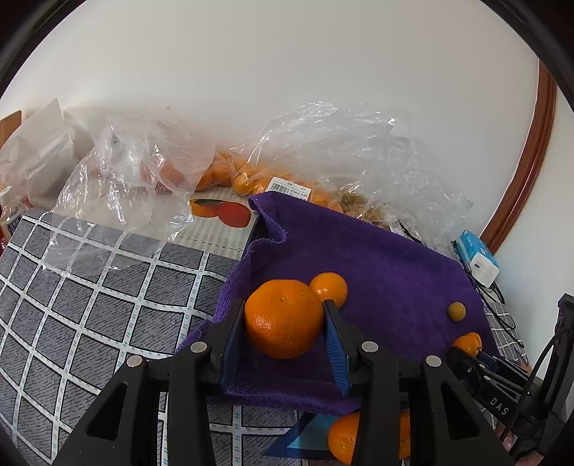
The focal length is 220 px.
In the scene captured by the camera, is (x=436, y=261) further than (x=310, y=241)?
Yes

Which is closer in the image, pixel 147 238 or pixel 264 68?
pixel 147 238

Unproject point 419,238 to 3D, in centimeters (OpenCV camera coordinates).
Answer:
(22.1, -1.7, 31.0)

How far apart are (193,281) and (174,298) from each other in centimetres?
2.1

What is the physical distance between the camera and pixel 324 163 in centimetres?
32.0

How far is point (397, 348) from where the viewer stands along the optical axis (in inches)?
6.75

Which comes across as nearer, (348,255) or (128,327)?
(128,327)

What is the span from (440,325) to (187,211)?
299mm

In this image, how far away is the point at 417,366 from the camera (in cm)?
6.7

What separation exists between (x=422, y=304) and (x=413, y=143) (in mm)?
302

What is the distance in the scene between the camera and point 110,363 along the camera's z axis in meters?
0.10

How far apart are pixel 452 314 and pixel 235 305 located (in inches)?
10.84

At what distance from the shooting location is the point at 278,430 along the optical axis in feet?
0.34

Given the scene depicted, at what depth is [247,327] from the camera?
10.1 centimetres

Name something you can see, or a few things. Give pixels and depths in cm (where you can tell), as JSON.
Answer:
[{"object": "grey checked tablecloth", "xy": [90, 305]}, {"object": "smaller orange", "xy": [329, 287], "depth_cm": 17.2}, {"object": "large orange", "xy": [283, 317], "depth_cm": 9.8}, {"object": "purple towel", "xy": [377, 258], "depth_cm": 27.0}]

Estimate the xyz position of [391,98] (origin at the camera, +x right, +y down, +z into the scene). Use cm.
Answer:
(19.1, -26.9, 29.0)

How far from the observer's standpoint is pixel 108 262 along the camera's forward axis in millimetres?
146

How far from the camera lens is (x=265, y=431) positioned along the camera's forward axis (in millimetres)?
102
